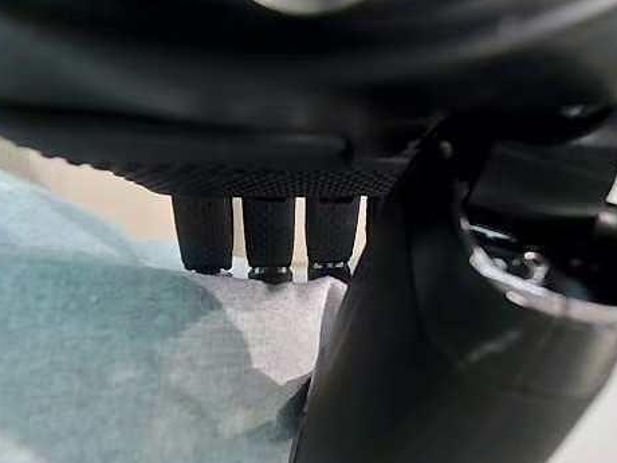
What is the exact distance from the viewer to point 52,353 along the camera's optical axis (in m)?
0.105

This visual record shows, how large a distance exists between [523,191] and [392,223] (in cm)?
2.2

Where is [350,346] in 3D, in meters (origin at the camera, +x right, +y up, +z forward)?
(0.009, -0.024, 0.082)

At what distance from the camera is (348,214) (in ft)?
0.387

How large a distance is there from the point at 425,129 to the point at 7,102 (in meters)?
0.071

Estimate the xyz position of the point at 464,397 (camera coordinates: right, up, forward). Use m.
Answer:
(0.025, -0.026, 0.064)

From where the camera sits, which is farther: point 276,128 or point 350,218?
point 350,218

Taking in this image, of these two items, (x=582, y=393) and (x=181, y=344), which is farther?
(x=181, y=344)

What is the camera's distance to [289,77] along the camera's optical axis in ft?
0.205

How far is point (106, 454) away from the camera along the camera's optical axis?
0.324 feet

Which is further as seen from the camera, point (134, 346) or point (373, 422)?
point (134, 346)

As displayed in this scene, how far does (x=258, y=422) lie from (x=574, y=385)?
79mm

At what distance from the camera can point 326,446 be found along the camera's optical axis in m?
0.085

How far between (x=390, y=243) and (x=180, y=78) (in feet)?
0.149

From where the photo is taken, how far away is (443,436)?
2.70 inches

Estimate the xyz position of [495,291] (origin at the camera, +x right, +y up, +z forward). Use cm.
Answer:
(2.7, -0.9, 5.8)

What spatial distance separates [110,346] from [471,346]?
95mm

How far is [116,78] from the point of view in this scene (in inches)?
2.48

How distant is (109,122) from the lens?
70 mm

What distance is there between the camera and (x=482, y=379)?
6.2 centimetres

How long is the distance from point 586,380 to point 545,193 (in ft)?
0.097
